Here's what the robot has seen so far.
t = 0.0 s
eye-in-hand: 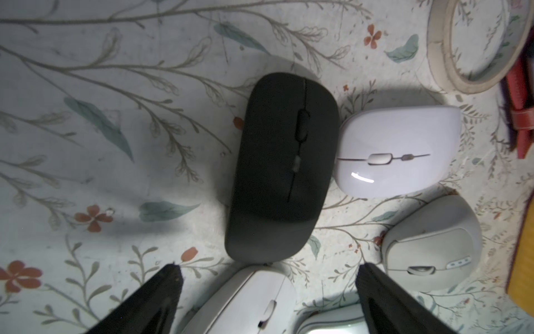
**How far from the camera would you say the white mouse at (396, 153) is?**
4.6 inches

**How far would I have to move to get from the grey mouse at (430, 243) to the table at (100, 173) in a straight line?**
9.0 inches

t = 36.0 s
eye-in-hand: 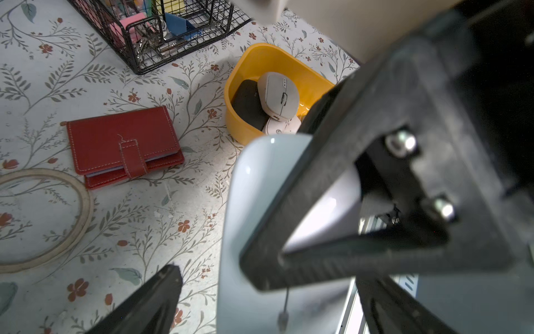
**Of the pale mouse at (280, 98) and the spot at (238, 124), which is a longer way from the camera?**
the pale mouse at (280, 98)

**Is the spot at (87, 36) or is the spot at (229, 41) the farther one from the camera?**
the spot at (229, 41)

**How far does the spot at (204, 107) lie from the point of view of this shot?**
11.6 inches

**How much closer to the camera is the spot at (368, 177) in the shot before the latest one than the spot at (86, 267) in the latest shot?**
2.5 inches

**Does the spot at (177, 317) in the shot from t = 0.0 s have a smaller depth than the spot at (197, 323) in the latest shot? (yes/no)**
yes

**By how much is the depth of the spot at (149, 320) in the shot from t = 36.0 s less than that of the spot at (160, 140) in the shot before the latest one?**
0.8 inches

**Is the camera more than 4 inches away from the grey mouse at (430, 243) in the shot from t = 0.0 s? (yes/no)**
yes

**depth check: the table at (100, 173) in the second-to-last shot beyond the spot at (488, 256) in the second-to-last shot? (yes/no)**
no

